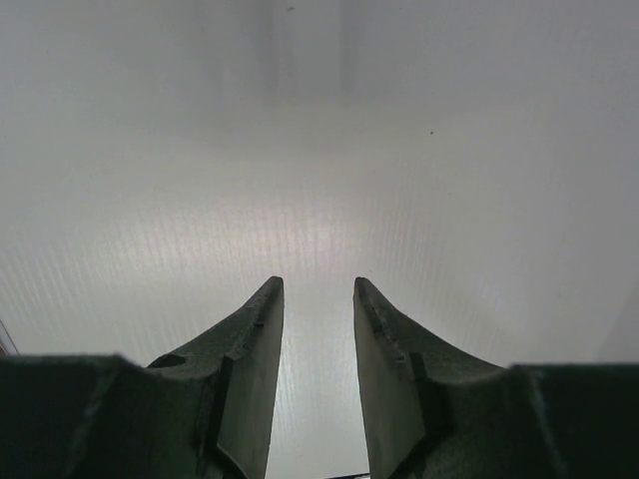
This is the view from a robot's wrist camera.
Query: How far is the surface at (125, 256) from where the picture was taken? Give it in millimetres. Just the number.
Result: 197
Query: Tell me the distance from the camera to the surface at (435, 93). Give it in millimetres. Just the number.
Result: 177
Query: Which one is closer up, the surface at (423, 194) or the surface at (19, 67)?
Result: surface at (19, 67)
